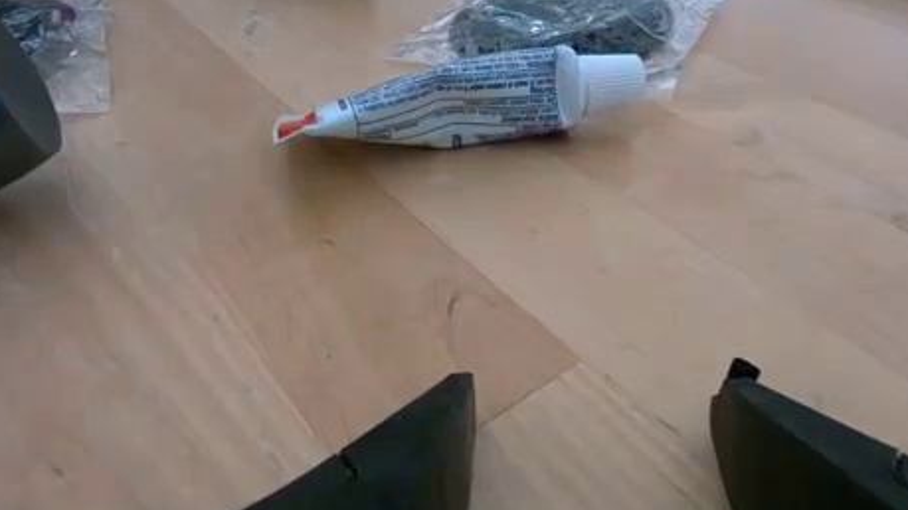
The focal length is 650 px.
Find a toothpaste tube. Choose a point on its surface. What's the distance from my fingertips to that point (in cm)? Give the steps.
Where the fingertips would meet: at (591, 402), depth ≈ 10.9 cm
Toothpaste tube: at (511, 95), depth ≈ 16.8 cm
Forward = object depth - fingertip depth = 16.8 - 10.9 = 5.9 cm
Right of the fingertips ≈ -1.5 cm
Down from the fingertips ≈ -6.9 cm
Distance = sqrt(forward^2 + right^2 + down^2) = sqrt(5.9^2 + (-1.5)^2 + (-6.9)^2) = 9.2 cm
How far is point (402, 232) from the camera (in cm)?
14.5
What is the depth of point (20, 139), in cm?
13.4
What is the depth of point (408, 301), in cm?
12.9
